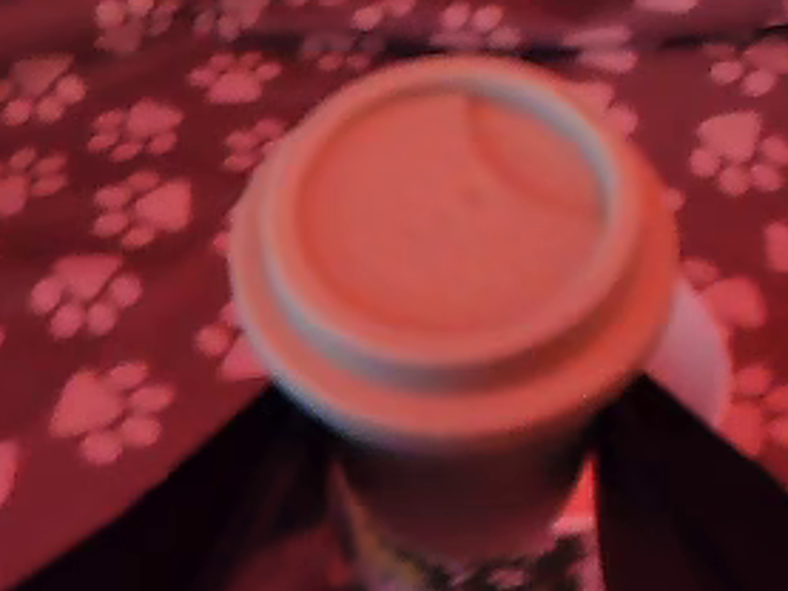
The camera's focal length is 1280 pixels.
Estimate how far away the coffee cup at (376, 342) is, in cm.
9.5
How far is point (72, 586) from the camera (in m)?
0.084
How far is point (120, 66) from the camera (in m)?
0.467
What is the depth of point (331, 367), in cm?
9.3
